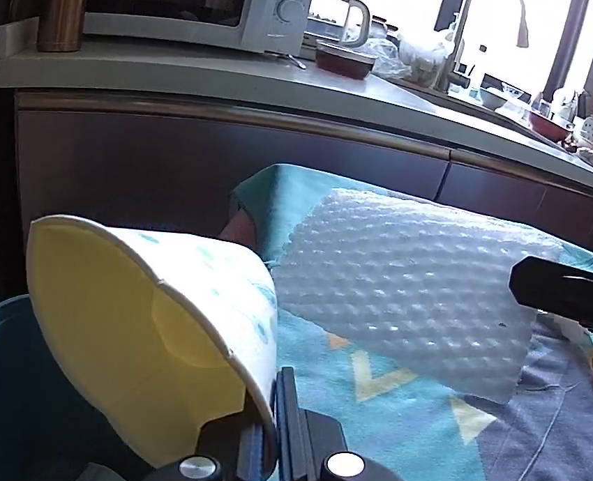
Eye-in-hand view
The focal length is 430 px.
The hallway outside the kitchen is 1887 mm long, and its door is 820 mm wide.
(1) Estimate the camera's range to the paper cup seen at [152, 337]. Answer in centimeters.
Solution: 12.9
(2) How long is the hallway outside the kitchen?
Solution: 1887 mm
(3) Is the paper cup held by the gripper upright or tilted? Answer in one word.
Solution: Tilted
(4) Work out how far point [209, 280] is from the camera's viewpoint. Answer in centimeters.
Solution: 11.0
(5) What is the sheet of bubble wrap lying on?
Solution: The bubble wrap is lying on a patterned cloth.
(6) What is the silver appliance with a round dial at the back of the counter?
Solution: A microwave oven
